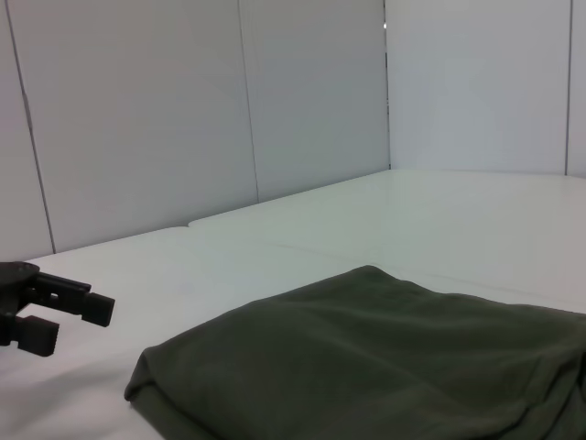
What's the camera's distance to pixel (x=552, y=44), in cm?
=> 103.4 cm
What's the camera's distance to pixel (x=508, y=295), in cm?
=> 51.4 cm
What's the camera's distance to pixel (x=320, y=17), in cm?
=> 115.3 cm
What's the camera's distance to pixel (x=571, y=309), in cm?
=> 47.1 cm
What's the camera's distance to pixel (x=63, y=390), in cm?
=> 42.0 cm
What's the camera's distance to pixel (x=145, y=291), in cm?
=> 62.4 cm
